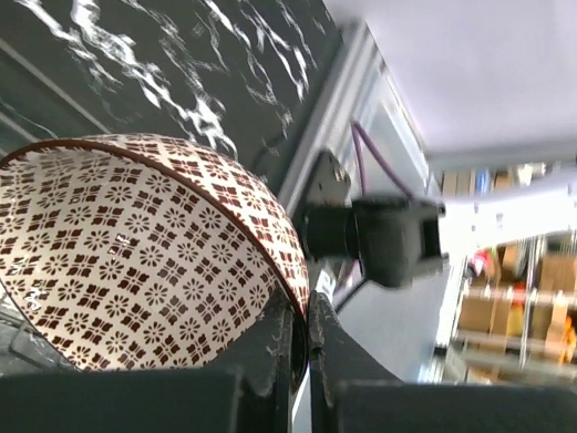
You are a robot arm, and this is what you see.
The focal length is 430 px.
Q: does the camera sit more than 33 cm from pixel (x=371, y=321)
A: yes
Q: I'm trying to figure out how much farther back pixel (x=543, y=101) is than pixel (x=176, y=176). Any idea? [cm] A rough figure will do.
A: 50 cm
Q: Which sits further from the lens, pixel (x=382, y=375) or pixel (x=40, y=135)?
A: pixel (x=40, y=135)
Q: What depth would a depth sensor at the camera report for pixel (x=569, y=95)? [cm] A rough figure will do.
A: 60 cm
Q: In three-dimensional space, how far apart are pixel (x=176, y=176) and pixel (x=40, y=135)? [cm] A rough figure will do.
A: 21 cm
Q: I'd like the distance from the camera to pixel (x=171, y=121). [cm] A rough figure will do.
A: 36 cm
